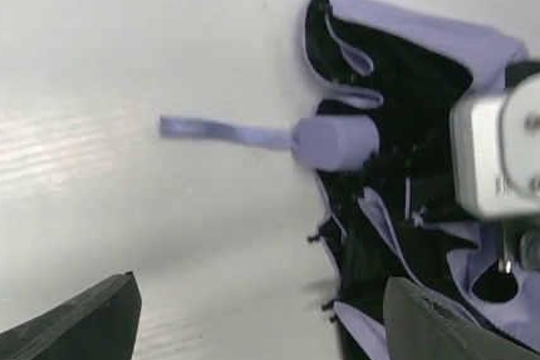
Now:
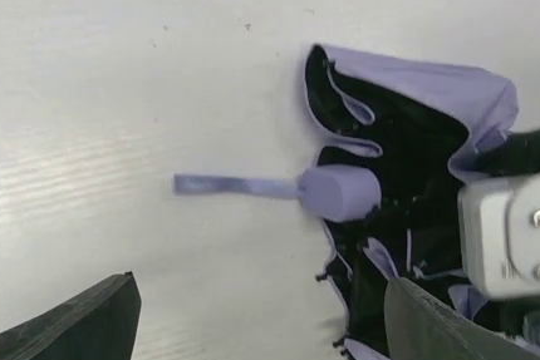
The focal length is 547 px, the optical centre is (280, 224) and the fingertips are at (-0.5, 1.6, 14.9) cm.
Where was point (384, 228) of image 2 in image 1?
[382, 179]
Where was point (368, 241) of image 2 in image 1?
[364, 191]
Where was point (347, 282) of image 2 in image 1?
[340, 245]
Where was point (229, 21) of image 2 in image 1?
out of view
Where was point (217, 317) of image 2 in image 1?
[203, 285]
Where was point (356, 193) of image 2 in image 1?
[352, 140]
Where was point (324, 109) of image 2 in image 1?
[322, 59]
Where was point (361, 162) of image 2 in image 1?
[360, 112]
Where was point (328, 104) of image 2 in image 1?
[326, 54]
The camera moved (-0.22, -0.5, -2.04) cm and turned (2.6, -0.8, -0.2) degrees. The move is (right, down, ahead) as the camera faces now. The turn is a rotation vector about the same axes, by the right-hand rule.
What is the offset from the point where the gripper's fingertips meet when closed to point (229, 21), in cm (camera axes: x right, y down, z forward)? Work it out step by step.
Match in image 1: out of view, so can't triangulate
Estimated depth: about 32.1 cm
Right of the camera = (x - centre x) * depth / focal length = (229 - 280) * 32.1 / 547 = -3.0 cm
Down from the camera = (y - centre y) * depth / focal length = (21 - 224) * 32.1 / 547 = -11.9 cm
Offset = (right, down, depth) - fingertips = (-3.0, -11.9, 32.1) - (-0.5, 1.6, 14.9) = (-2.5, -13.5, 17.2) cm
Between the fingers? no
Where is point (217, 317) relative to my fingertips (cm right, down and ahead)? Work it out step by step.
Match in image 1: (203, 285)
Lens distortion: small
Without the rotation = (203, 285) rotated by (-2.6, 0.8, 0.2) degrees = (210, 310)
Shift in x = 210 - 217 = -7 px, too small to triangulate
Estimated depth: about 31.7 cm
Right of the camera = (x - centre x) * depth / focal length = (217 - 280) * 31.7 / 547 = -3.7 cm
Down from the camera = (y - centre y) * depth / focal length = (317 - 224) * 31.7 / 547 = 5.4 cm
Offset = (right, down, depth) - fingertips = (-3.7, 5.4, 31.7) - (-0.5, 1.6, 14.9) = (-3.2, 3.8, 16.8) cm
Between the fingers? no
